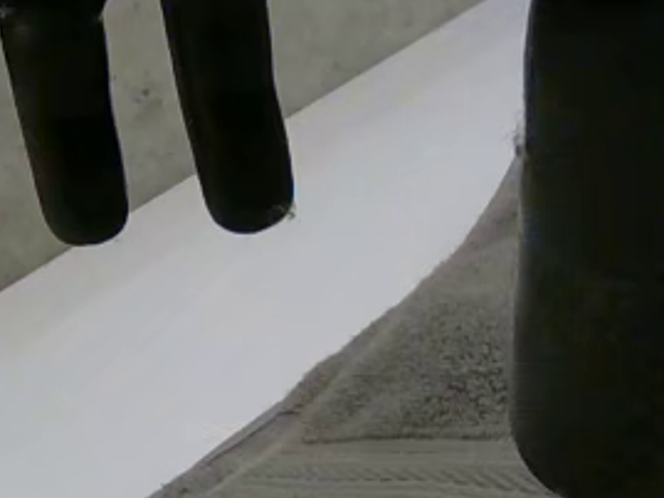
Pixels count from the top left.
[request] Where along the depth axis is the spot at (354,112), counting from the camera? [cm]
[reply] 81.9 centimetres.
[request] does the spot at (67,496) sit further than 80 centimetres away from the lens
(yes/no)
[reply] No.
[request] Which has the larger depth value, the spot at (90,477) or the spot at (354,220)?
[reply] The spot at (354,220).
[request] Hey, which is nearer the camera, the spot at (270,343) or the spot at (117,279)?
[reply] The spot at (270,343).
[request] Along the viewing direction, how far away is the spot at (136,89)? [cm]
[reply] 79.4 centimetres.
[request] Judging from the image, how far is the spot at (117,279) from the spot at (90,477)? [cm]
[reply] 25.4 centimetres.
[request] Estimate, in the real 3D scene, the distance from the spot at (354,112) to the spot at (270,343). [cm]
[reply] 38.1 centimetres.
